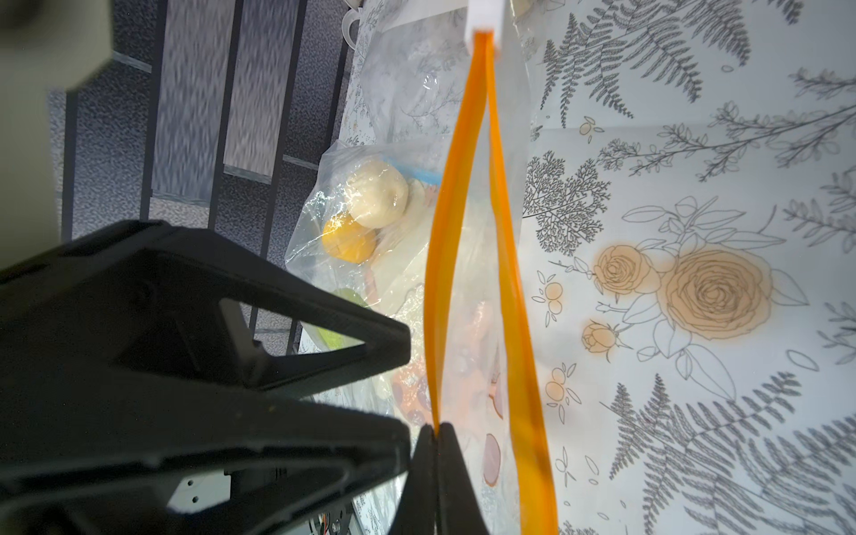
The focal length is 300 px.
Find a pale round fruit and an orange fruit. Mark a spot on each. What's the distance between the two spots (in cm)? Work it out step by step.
Pale round fruit: pixel (376, 186), depth ≈ 31.6 cm
Orange fruit: pixel (349, 242), depth ≈ 34.5 cm
Gap in the image plane ≈ 6.4 cm
Depth gap = 34.5 − 31.6 = 2.9 cm
Distance = √(gap in the image plane² + depth gap²) = √(6.4² + 2.9²) = 7.0 cm
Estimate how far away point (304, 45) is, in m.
0.56
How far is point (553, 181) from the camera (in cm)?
21.2
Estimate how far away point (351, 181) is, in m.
0.33
